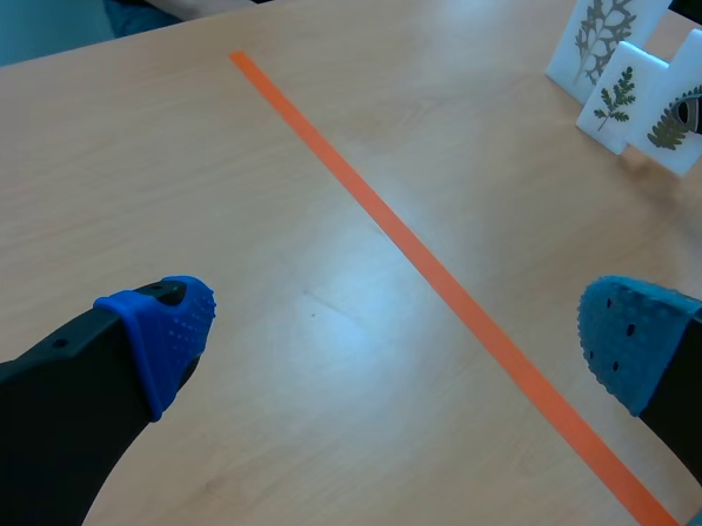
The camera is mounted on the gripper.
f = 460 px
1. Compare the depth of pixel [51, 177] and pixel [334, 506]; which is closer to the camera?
pixel [334, 506]
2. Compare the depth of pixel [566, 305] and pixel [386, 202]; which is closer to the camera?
pixel [566, 305]
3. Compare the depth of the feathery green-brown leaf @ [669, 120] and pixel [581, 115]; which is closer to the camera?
the feathery green-brown leaf @ [669, 120]
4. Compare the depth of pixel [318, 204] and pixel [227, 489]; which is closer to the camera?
pixel [227, 489]
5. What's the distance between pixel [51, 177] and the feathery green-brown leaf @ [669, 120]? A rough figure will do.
about 22in
